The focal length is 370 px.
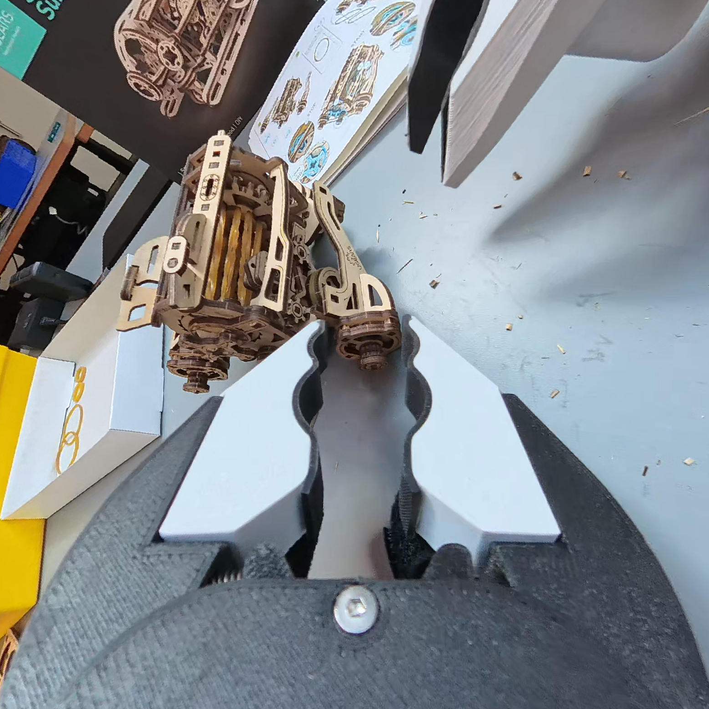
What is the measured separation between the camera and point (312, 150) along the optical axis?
0.805 feet

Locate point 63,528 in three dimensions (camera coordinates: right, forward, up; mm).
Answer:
(-244, 319, -147)

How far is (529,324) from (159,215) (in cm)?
41.9

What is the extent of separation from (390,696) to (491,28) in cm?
13.0

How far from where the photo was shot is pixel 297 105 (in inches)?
10.69

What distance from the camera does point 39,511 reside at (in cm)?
32.3

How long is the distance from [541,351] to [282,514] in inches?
4.03

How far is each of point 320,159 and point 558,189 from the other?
15.3 cm

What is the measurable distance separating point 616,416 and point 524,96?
9.4 cm

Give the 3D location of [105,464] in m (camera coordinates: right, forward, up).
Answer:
(-0.183, 0.278, -0.081)

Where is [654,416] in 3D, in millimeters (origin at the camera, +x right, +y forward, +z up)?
(86, 101, -18)

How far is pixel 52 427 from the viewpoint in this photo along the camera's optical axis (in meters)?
0.378

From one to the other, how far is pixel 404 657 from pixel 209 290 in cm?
13.5

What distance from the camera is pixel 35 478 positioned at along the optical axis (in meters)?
0.348

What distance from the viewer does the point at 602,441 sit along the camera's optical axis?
0.107m

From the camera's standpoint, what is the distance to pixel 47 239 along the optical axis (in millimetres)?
1561

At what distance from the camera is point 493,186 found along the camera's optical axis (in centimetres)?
15.8

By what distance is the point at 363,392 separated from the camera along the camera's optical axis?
168 millimetres
